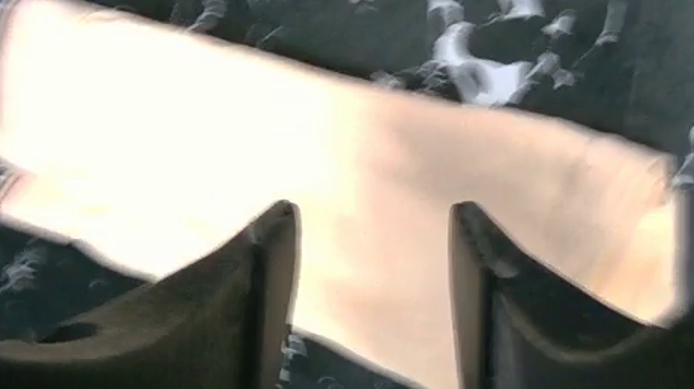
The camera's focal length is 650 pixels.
State the distance between the gripper fingertips and the tan cloth at pixel (162, 128). Round it.
=> About 10 centimeters straight-line.
